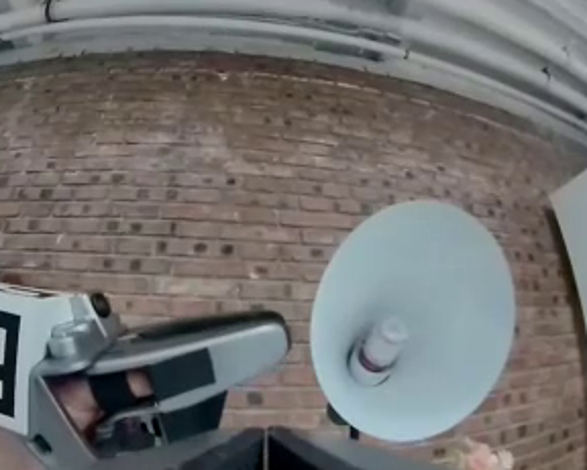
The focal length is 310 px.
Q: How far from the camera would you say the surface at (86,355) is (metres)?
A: 0.121 metres.
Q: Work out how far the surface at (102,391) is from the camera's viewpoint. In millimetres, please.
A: 125 millimetres.
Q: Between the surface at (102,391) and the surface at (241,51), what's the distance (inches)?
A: 59.0 inches.
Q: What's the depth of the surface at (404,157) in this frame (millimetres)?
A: 1180 millimetres.
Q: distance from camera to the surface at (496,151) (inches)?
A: 53.4 inches.
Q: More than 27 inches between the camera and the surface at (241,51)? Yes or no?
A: Yes.
